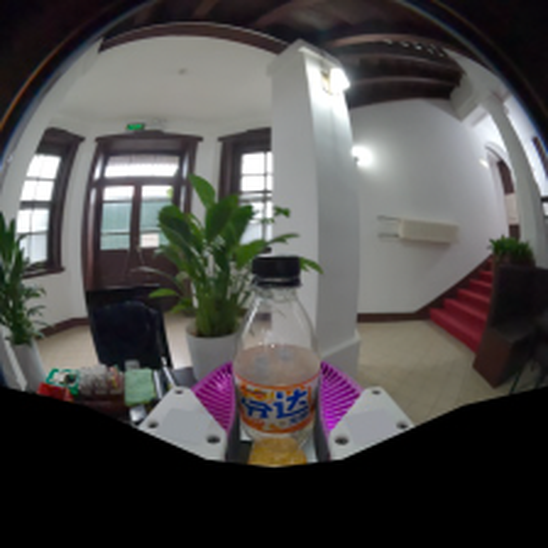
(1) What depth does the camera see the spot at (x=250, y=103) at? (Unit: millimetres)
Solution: 2492
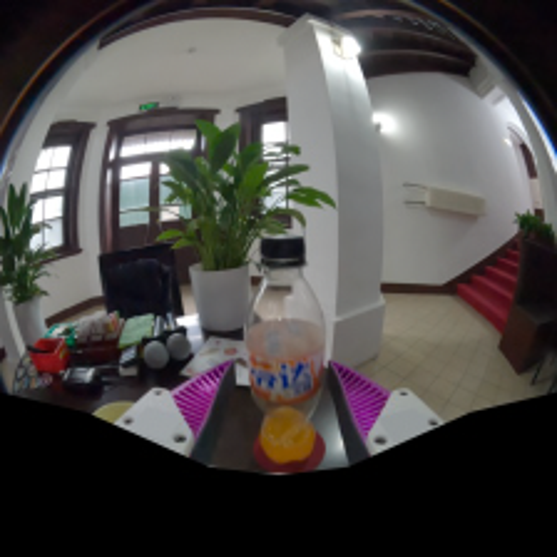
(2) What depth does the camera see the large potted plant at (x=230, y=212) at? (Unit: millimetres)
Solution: 504
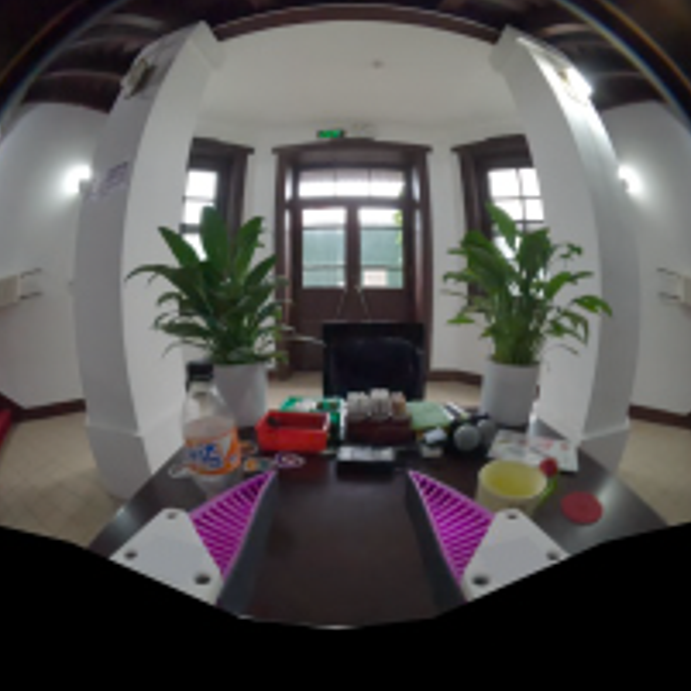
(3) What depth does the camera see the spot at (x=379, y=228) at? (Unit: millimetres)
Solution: 3799
